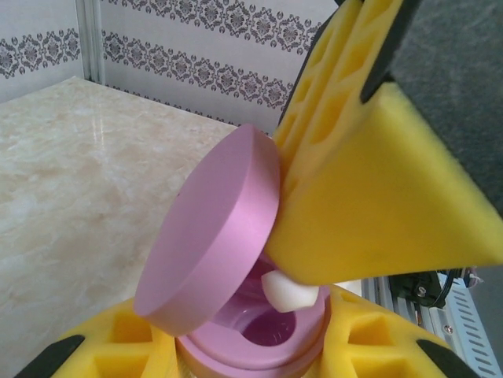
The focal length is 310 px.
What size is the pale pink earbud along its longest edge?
0.013 m

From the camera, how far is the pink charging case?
0.063 m

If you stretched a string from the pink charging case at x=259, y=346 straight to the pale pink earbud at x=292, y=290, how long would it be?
0.013 m

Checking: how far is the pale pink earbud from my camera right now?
0.066 m

